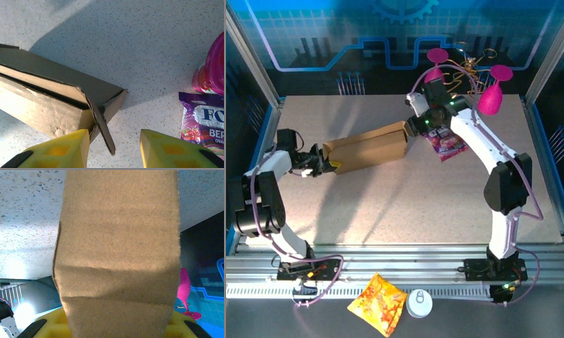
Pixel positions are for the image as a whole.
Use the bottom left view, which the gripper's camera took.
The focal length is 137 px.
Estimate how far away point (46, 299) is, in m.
0.83
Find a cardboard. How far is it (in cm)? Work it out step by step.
Pixel: (117, 257)
Opposite edges: (55, 254), (179, 254)
Size in pixels = 179 − 55 = 124 px
True size ≈ 5.0 cm
Depth = focal length × true size ÷ size in pixels = 137 × 5.0 ÷ 124 = 5.5 cm
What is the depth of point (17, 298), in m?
0.80
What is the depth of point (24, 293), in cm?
81.1
